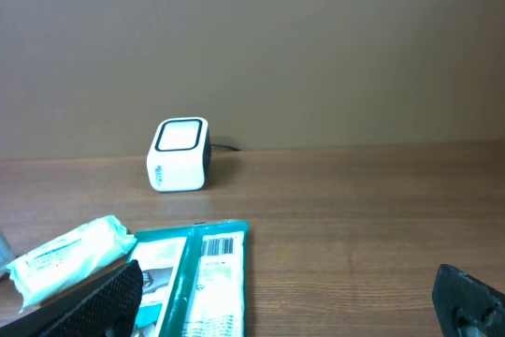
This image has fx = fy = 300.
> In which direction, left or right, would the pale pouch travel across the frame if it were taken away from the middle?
left
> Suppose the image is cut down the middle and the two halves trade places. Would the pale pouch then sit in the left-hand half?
no
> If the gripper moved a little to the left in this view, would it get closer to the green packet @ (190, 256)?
yes
